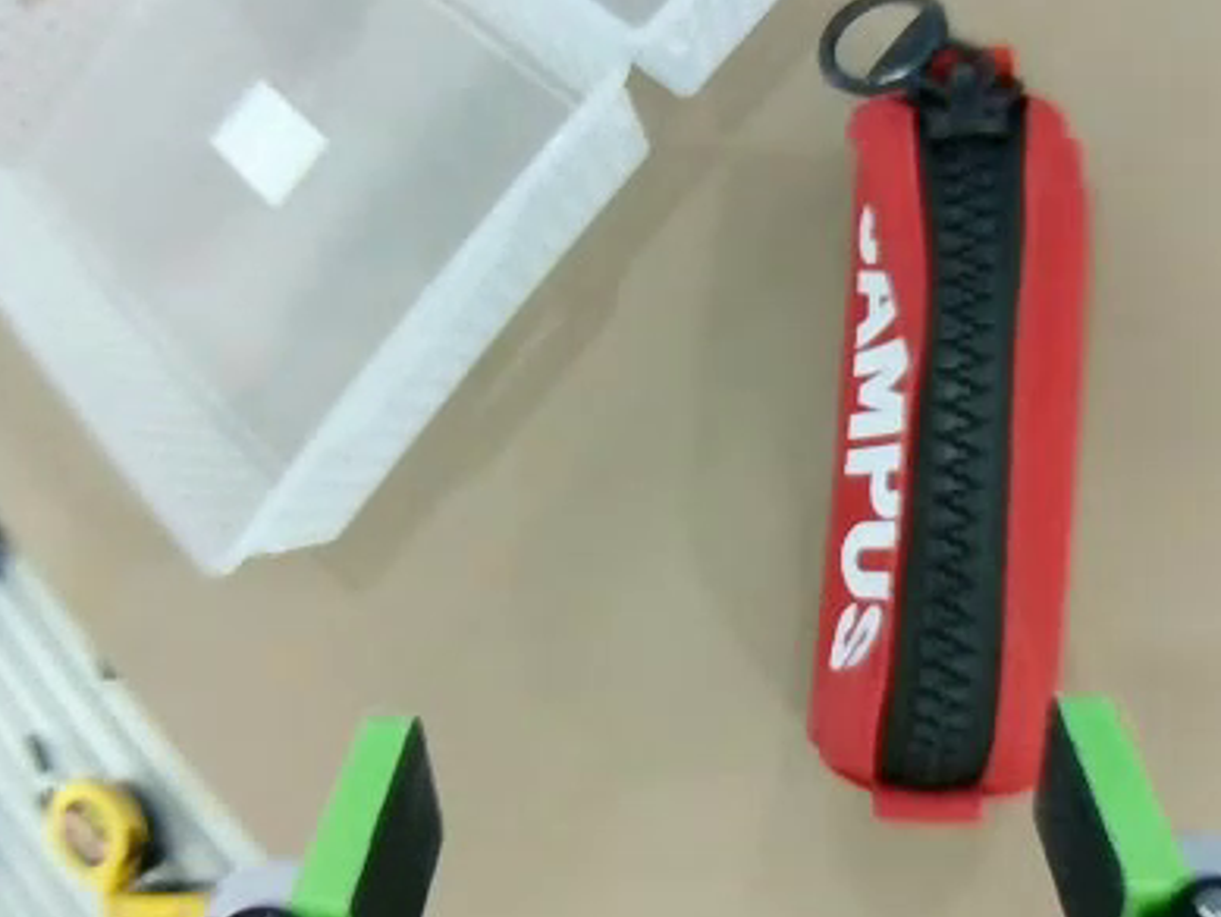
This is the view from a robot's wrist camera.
<question>Length of the pouch (longest side)? Roughly is fine.</question>
<answer>~220 millimeters</answer>
<question>Compute the depth of the pouch in camera coordinates. Roughly is fine.</question>
<answer>~273 millimeters</answer>
